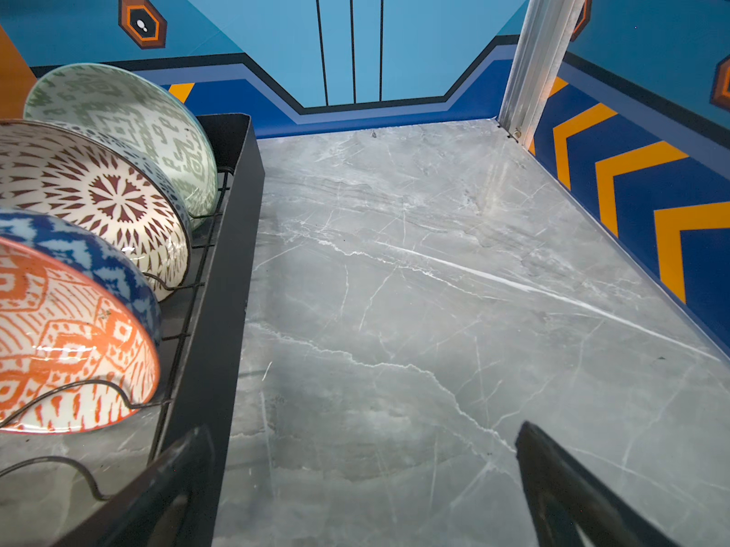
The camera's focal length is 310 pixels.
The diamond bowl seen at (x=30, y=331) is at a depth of 16.7 centimetres.
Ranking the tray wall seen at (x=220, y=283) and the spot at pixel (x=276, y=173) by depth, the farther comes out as the spot at pixel (x=276, y=173).
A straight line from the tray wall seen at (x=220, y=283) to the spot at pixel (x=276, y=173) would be 21.0 centimetres long.
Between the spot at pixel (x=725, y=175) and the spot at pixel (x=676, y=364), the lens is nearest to the spot at pixel (x=676, y=364).
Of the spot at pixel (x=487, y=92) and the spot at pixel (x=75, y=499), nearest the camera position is the spot at pixel (x=75, y=499).
